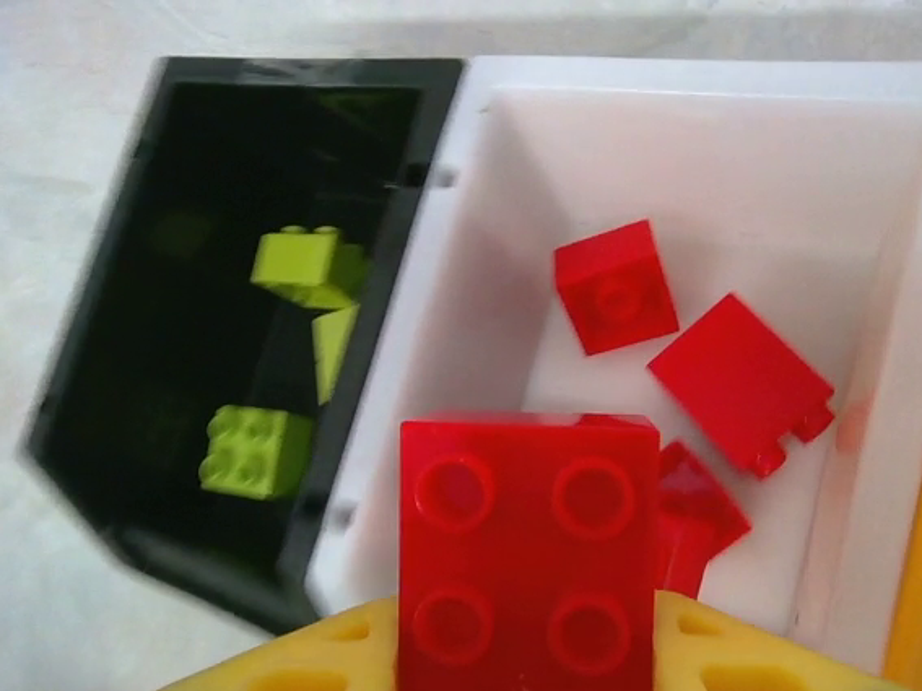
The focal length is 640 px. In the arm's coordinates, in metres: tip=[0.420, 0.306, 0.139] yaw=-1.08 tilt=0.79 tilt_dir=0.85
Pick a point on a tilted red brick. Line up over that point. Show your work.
Tilted red brick: at (743, 382)
Going straight down, the gripper lands at: (523, 633)
Error right in the picture: about 0.035 m
Error up in the picture: about 0.056 m
Picture right, in the arm's axes = (cos(yaw), sin(yaw)) = (cos(-1.08), sin(-1.08)) = (0.471, -0.882)
Picture up, in the arm's axes = (-sin(yaw), cos(yaw)) = (0.882, 0.471)
Move = error right * picture right + error up * picture up = 0.035 * (0.471, -0.882) + 0.056 * (0.882, 0.471) = (0.066, -0.004) m
Goal = tip + move = (0.420, 0.306) + (0.066, -0.004) = (0.486, 0.302) m
Length of the move = sqrt(0.066^2 + (-0.004)^2) = 0.066 m
Lined up already (within 0.02 m)? 0.066 >= 0.02, so no
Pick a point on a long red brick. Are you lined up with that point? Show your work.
Long red brick: at (529, 553)
Going straight down, the gripper lands at: (523, 633)
Error right in the picture: about 0.011 m
Error up in the picture: about 0.011 m
Picture right, in the arm's axes = (cos(yaw), sin(yaw)) = (cos(-1.08), sin(-1.08)) = (0.471, -0.882)
Picture up, in the arm's axes = (-sin(yaw), cos(yaw)) = (0.882, 0.471)
Move = error right * picture right + error up * picture up = 0.011 * (0.471, -0.882) + 0.011 * (0.882, 0.471) = (0.015, -0.005) m
Goal = tip + move = (0.420, 0.306) + (0.015, -0.005) = (0.435, 0.301) m
Length of the move = sqrt(0.015^2 + (-0.005)^2) = 0.016 m
Lined up (within 0.02 m)? 0.016 < 0.02, so yes
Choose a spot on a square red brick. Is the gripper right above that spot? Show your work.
Square red brick: at (612, 288)
Going straight down, the gripper lands at: (523, 633)
Error right in the picture: about 0.001 m
Error up in the picture: about 0.089 m
Picture right, in the arm's axes = (cos(yaw), sin(yaw)) = (cos(-1.08), sin(-1.08)) = (0.471, -0.882)
Picture up, in the arm's axes = (-sin(yaw), cos(yaw)) = (0.882, 0.471)
Move = error right * picture right + error up * picture up = 0.001 * (0.471, -0.882) + 0.089 * (0.882, 0.471) = (0.079, 0.041) m
Goal = tip + move = (0.420, 0.306) + (0.079, 0.041) = (0.499, 0.347) m
Length of the move = sqrt(0.079^2 + 0.041^2) = 0.089 m
Lined up (within 0.02 m)? 0.089 >= 0.02, so no
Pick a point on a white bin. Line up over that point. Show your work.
White bin: at (911, 114)
Going straight down, the gripper lands at: (523, 633)
Error right in the picture: about 0.072 m
Error up in the picture: about 0.096 m
Picture right, in the arm's axes = (cos(yaw), sin(yaw)) = (cos(-1.08), sin(-1.08)) = (0.471, -0.882)
Picture up, in the arm's axes = (-sin(yaw), cos(yaw)) = (0.882, 0.471)
Move = error right * picture right + error up * picture up = 0.072 * (0.471, -0.882) + 0.096 * (0.882, 0.471) = (0.119, -0.018) m
Goal = tip + move = (0.420, 0.306) + (0.119, -0.018) = (0.539, 0.288) m
Length of the move = sqrt(0.119^2 + (-0.018)^2) = 0.120 m
Lined up already (within 0.02 m)? 0.120 >= 0.02, so no
